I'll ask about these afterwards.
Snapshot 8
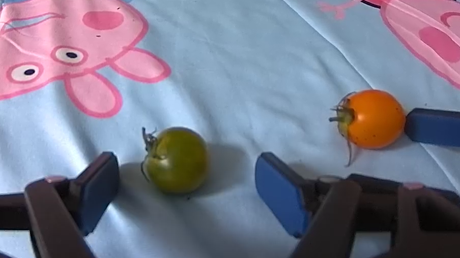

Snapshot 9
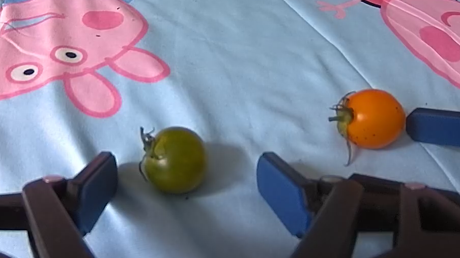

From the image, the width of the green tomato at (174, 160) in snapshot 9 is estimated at 26 mm.
